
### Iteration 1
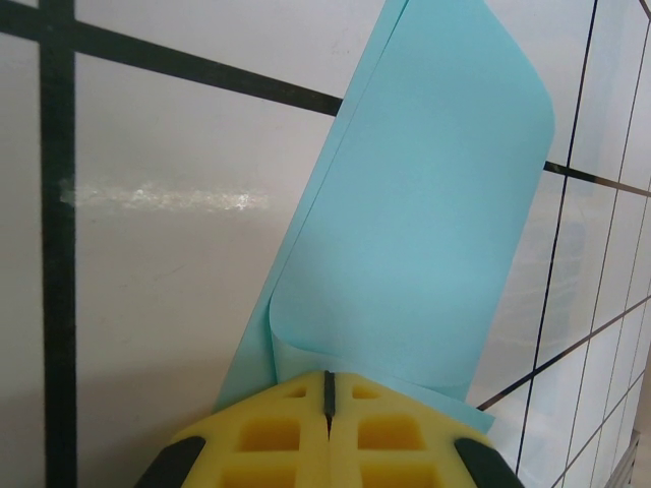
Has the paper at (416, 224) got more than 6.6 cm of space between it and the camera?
Yes.
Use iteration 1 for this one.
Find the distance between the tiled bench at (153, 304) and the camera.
6.5 cm.

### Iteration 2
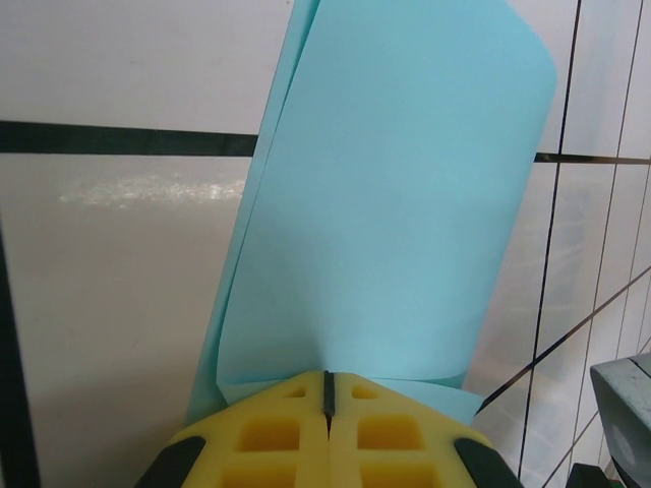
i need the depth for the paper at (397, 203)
10.5 cm.
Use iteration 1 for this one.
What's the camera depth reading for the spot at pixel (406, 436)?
7.2 cm.
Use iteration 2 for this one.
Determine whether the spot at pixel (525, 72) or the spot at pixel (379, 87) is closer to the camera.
The spot at pixel (379, 87).
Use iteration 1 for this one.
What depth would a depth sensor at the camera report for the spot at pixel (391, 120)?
9.7 cm.
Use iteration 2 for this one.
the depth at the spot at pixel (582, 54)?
17.7 cm.
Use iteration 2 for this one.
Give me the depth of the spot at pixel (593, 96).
19.7 cm.
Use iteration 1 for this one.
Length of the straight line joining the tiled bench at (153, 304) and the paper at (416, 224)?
7.2 cm.
